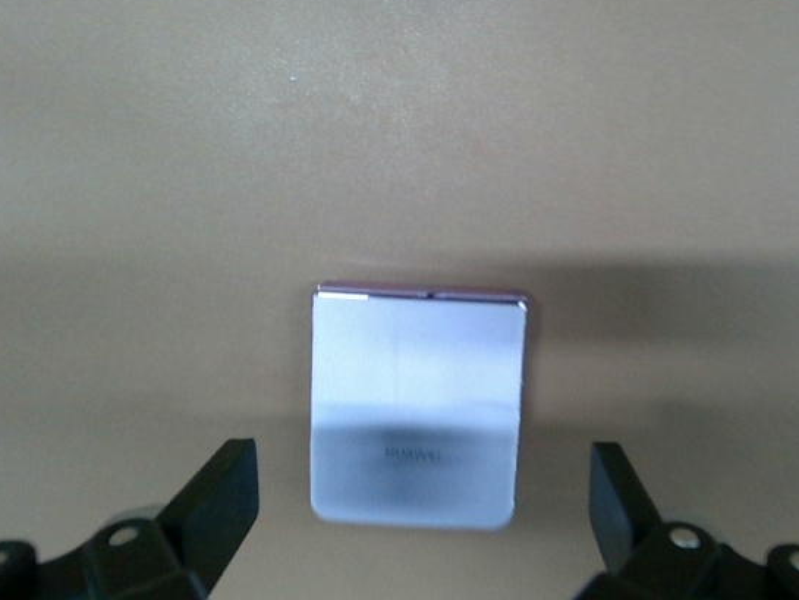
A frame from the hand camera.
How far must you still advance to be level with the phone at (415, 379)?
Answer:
Approximately 36 millimeters
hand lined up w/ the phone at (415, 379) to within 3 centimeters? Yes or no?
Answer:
Yes
